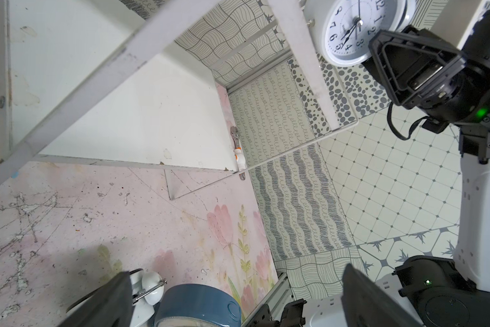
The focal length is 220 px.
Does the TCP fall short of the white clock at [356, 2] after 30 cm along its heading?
No.
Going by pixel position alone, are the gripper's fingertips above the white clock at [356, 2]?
No.
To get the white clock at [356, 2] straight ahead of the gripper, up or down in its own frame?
Up.
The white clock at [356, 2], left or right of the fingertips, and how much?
0.110 m to the right.
